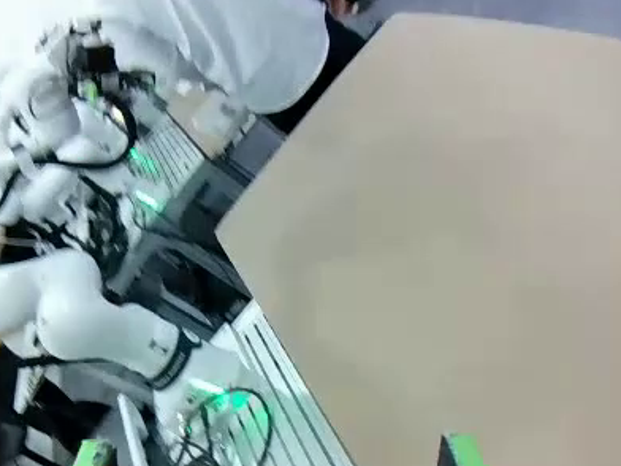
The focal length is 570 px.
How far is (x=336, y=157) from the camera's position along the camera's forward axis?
977 mm

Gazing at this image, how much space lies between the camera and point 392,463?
54.0 centimetres

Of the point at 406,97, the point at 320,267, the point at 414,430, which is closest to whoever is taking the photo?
the point at 414,430

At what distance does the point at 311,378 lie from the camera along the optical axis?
70.3 cm

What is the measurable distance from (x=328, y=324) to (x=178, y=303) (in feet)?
6.510

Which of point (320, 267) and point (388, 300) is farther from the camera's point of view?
point (320, 267)

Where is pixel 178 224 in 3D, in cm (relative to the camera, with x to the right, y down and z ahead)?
(-50.5, -3.8, 216.4)

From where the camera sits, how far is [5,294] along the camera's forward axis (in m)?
0.841

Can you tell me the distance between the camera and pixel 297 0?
1326 millimetres

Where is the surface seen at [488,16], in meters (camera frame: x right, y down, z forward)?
(0.887, -1.076, 2.621)

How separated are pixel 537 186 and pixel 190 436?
762 millimetres

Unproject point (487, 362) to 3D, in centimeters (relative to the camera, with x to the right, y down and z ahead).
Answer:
(17.4, 12.2, 53.4)

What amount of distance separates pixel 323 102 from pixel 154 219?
111.3 centimetres

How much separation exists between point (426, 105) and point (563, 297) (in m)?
0.440

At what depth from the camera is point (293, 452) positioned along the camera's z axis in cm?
85.5

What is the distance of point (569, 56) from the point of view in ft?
2.266

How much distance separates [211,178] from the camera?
206.7 cm

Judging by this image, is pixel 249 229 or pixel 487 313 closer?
pixel 487 313

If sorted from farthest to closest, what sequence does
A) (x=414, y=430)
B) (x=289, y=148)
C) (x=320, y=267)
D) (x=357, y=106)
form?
(x=289, y=148) → (x=357, y=106) → (x=320, y=267) → (x=414, y=430)

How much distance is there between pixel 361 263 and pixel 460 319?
20.1 cm

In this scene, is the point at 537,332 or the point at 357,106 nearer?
the point at 537,332

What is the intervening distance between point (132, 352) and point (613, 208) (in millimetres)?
789

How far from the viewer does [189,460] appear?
3.297 feet
